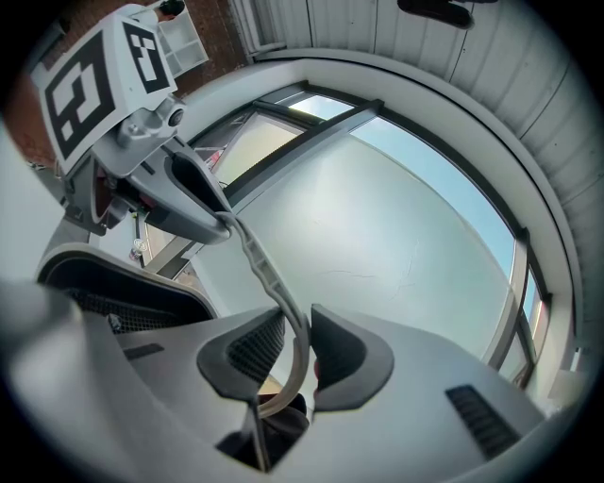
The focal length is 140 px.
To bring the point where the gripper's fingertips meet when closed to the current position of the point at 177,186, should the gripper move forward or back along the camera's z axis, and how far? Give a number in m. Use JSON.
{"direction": "back", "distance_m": 0.021}

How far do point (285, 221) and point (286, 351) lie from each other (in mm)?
558

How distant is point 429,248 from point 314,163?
0.745 metres

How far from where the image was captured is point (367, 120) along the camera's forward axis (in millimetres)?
873

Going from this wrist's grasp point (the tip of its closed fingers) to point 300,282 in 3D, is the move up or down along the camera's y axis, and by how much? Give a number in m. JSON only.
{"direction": "down", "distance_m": 0.127}

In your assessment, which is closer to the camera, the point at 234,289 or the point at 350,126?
the point at 234,289

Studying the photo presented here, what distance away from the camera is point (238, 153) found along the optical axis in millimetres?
1048

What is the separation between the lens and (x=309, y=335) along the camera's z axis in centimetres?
8.9

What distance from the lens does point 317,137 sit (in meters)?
0.701

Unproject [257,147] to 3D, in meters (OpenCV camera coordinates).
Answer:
(-0.347, -0.720, 0.998)

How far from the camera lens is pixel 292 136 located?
94.8cm

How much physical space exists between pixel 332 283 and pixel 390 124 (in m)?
1.305

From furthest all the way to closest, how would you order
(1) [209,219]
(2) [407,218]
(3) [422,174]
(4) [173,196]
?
1. (3) [422,174]
2. (2) [407,218]
3. (1) [209,219]
4. (4) [173,196]

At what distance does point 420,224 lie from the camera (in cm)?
58.0

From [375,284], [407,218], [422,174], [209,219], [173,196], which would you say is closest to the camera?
[173,196]

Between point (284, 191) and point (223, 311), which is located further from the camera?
point (284, 191)

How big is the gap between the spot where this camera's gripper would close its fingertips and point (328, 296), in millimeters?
474

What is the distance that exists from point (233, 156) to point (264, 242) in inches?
36.59

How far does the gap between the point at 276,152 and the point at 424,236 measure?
0.854 meters

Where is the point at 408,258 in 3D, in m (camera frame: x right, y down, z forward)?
(0.472, 0.093, 0.538)

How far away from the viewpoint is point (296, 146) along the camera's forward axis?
670mm

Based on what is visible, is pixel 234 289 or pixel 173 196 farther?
pixel 234 289

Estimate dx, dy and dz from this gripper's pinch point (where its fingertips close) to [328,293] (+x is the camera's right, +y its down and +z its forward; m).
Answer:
(0.117, 0.167, 0.427)

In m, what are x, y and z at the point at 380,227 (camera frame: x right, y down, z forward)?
(0.363, -0.046, 0.598)

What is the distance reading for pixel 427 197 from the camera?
24.46 inches

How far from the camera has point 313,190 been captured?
27.47 inches

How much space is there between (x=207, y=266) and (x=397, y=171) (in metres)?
1.169
